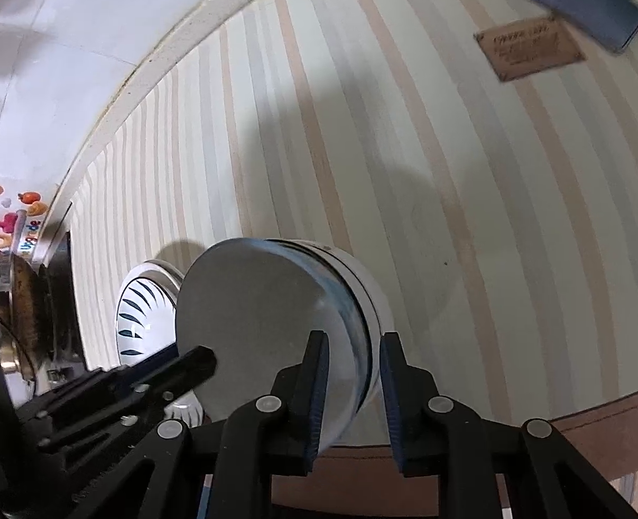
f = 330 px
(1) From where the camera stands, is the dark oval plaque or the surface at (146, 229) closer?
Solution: not visible
(2) Could you estimate how far the small brown plaque is from the camera (inches)?
Solution: 6.3 inches
(3) camera to the surface at (314, 32) distance pls
Answer in inches.
Solution: 9.9 inches
(4) between the surface at (142, 167) and the surface at (317, 27) which is further from camera
Solution: the surface at (142, 167)
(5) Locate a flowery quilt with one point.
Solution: flowery quilt not visible
